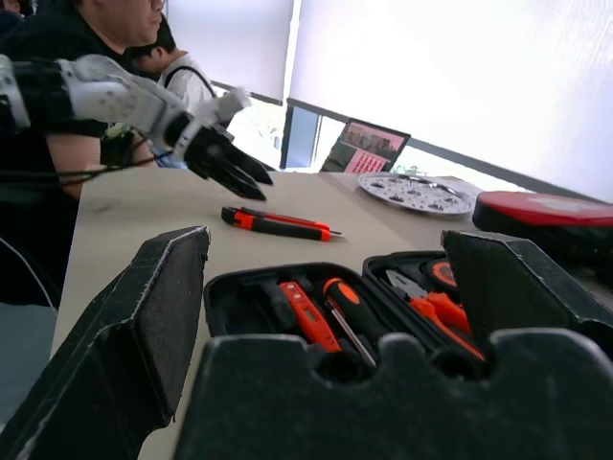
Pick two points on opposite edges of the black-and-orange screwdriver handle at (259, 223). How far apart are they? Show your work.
Actual span ≈ 13.4 cm
Edges: (221, 214), (330, 240)
Span in the image = √((330 − 221)² + (240 − 214)²) = 112 px
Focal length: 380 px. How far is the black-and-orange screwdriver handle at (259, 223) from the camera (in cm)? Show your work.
Depth = focal length × actual span ÷ span in the image = 380 × 13.4 ÷ 112 = 45.5 cm
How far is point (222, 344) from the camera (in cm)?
5.1
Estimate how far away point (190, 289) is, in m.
0.085
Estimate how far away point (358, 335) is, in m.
0.277
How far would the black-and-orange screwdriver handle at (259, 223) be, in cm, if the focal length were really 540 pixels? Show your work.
Depth = focal length × actual span ÷ span in the image = 540 × 13.4 ÷ 112 = 64.6 cm
